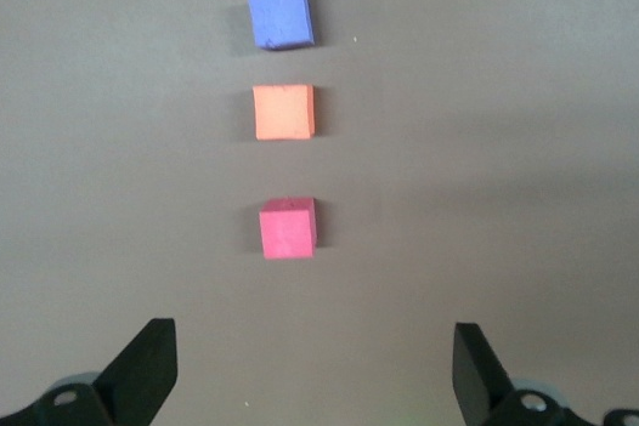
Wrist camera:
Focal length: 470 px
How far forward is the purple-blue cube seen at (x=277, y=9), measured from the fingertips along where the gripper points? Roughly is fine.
37 cm.
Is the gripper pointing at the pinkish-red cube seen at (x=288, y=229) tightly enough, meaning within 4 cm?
No.
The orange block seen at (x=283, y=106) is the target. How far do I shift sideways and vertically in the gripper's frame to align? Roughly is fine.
The sideways and vertical offset from the gripper's axis to the orange block seen at (x=283, y=106) is 6 cm left and 10 cm up.
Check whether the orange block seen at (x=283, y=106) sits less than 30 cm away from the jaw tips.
No.
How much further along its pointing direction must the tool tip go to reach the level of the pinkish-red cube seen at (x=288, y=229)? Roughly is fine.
Something like 40 cm.
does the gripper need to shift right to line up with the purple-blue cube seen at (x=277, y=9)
No.
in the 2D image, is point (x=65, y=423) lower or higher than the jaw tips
Point (x=65, y=423) is lower in the 2D image.
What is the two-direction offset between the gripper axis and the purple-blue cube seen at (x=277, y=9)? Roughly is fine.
You'd move 6 cm left and 21 cm up.
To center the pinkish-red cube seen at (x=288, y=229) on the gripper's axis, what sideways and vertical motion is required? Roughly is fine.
Move the gripper 6 cm left and 4 cm down.
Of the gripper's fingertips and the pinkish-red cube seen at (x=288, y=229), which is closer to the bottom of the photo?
The gripper's fingertips are nearer the bottom of the photo than the pinkish-red cube seen at (x=288, y=229).
